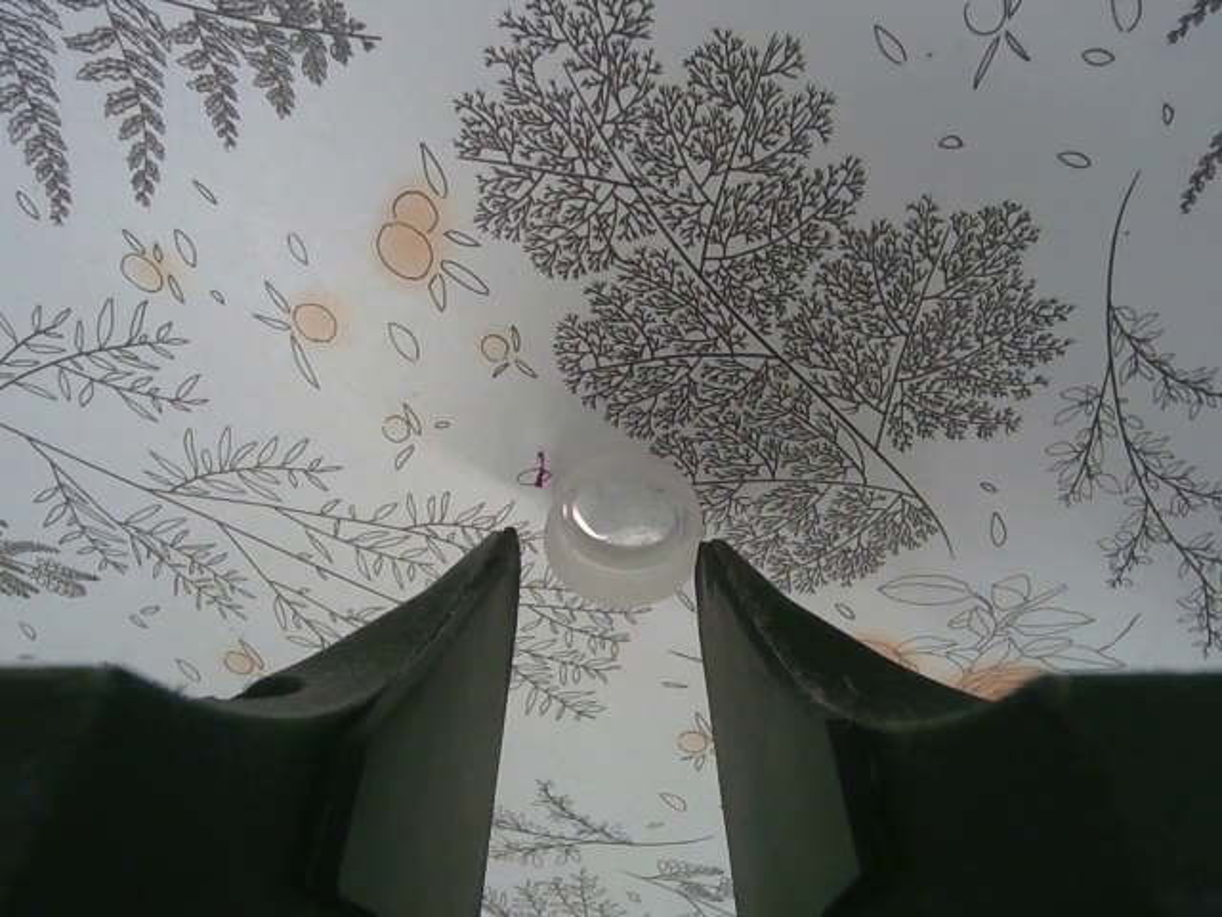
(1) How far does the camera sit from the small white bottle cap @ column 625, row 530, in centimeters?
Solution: 16.5 cm
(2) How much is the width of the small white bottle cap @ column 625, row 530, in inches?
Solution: 1.4 in
